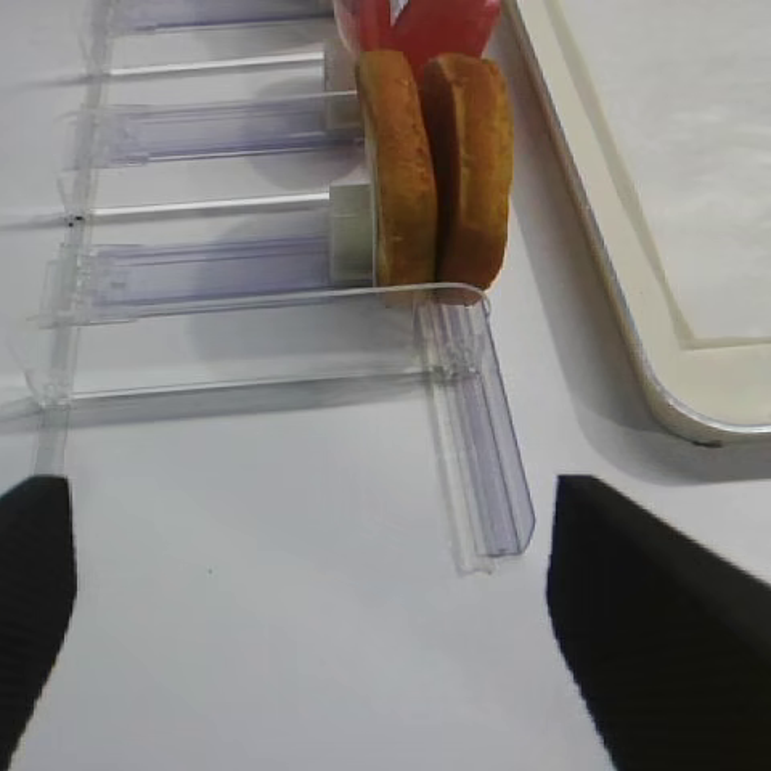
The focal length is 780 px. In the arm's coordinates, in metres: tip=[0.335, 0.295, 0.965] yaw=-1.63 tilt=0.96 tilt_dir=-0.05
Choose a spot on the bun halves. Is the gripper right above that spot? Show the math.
Bun halves: pixel (439, 171)
Where the gripper would land: (324, 712)
Offset right in the picture ≈ 0.045 m
Offset up in the picture ≈ 0.164 m
Picture right, in the arm's axes = (cos(yaw), sin(yaw)) = (cos(-1.63), sin(-1.63)) = (-0.059, -0.998)
Picture up, in the arm's axes = (-sin(yaw), cos(yaw)) = (0.998, -0.059)
Move = offset right × picture right + offset up × picture up = 0.045 × (-0.059, -0.998) + 0.164 × (0.998, -0.059) = (0.161, -0.055) m
New position = tip + move = (0.335, 0.295) + (0.161, -0.055) = (0.496, 0.240) m
Distance to move = √(0.161² + (-0.055)²) = 0.170 m
Lined up (within 0.02 m)? 0.170 ≥ 0.02, so no
